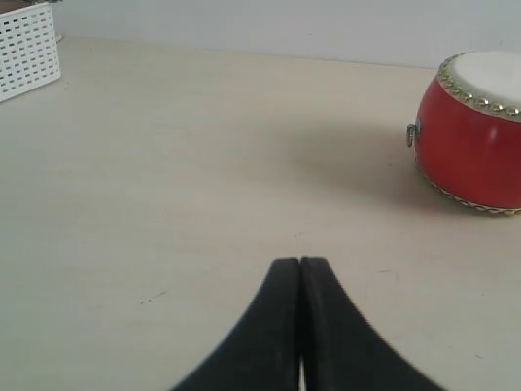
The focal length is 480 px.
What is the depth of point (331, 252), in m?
0.366
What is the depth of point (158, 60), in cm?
63.1
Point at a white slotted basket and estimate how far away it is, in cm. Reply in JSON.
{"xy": [20, 38], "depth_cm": 50.8}
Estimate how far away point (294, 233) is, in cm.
38.0
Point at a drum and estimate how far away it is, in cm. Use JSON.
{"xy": [498, 133], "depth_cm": 36.4}
